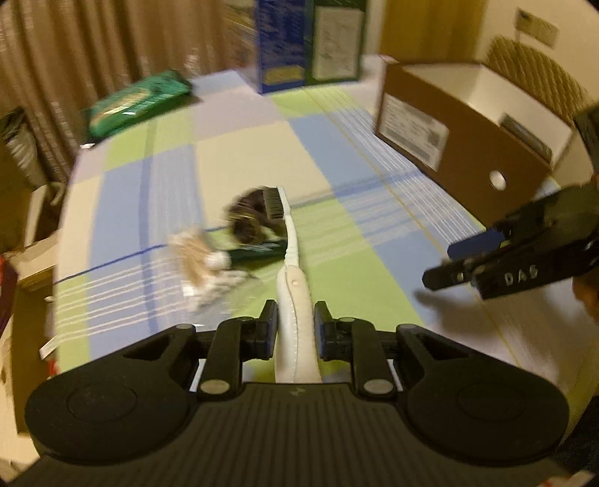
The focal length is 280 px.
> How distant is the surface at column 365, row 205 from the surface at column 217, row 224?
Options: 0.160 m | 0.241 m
0.160 m
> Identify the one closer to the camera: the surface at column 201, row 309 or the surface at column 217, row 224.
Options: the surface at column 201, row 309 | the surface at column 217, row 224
the surface at column 201, row 309
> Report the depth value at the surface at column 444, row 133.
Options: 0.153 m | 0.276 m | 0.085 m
0.276 m
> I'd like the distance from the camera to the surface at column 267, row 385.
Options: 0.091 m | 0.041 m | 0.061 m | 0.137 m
0.061 m
